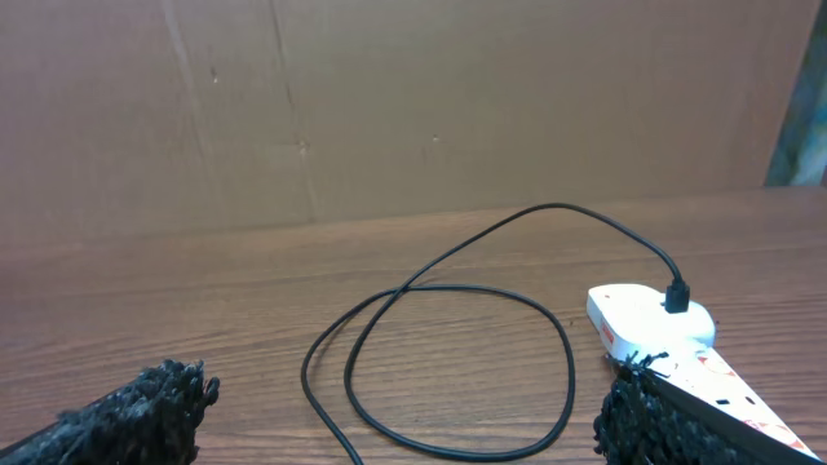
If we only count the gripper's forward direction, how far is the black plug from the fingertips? About 6.9 inches.
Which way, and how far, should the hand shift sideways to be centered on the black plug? Right by 7.3 inches.
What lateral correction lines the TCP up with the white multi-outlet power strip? Right by 6.3 inches.
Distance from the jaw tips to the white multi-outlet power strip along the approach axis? About 6.4 inches.
